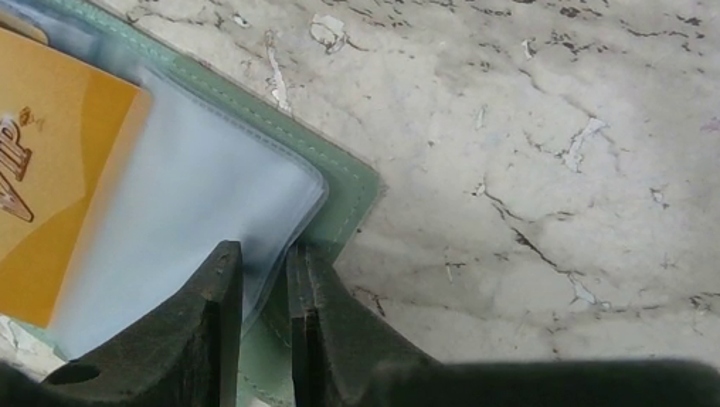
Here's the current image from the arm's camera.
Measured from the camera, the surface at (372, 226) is 148 mm away.
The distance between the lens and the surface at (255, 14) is 136 mm.
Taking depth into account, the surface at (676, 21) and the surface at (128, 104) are 118 mm apart.
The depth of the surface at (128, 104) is 143 mm.
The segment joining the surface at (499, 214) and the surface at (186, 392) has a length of 89 mm.
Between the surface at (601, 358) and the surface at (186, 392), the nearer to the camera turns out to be the surface at (186, 392).
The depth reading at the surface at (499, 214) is 141 mm.
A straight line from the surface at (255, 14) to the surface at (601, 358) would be 112 mm long.
